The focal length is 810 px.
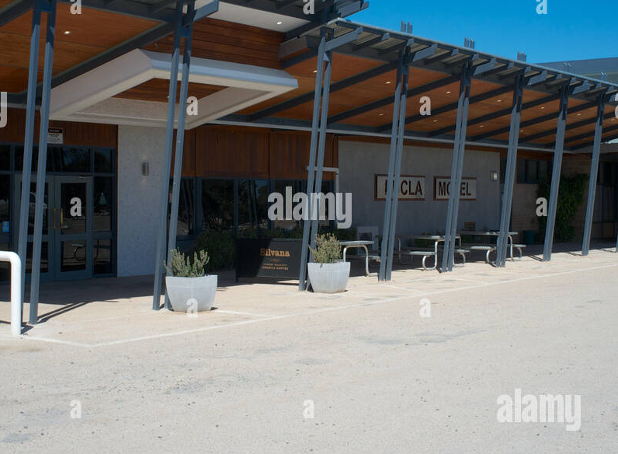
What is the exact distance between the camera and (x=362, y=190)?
2382 cm

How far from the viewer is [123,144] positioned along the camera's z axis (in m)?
17.3

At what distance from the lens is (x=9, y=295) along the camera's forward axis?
45.8ft

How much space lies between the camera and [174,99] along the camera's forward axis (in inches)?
476

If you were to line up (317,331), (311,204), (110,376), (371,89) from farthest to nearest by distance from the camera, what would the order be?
(371,89) > (311,204) > (317,331) > (110,376)

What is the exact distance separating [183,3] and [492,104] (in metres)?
12.5

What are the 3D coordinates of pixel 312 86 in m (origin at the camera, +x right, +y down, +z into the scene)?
(0.08, -3.06, 17.82)

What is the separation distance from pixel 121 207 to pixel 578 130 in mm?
17613

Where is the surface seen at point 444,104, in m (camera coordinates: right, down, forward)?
(3.55, -3.20, 21.34)

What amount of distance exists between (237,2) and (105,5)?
2.64m

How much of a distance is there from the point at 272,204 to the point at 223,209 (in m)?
1.67

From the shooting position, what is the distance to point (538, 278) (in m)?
17.4

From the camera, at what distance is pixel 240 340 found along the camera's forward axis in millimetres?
9568

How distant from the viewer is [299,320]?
440 inches

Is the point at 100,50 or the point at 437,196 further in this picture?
the point at 437,196

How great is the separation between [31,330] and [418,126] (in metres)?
16.2

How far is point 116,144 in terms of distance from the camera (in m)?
17.2

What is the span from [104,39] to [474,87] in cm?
1041

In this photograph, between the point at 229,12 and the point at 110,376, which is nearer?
the point at 110,376

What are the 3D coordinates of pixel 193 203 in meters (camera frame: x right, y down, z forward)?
(-2.69, -0.55, 18.96)

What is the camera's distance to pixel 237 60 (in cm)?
1503

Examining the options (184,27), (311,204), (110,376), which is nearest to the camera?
(110,376)
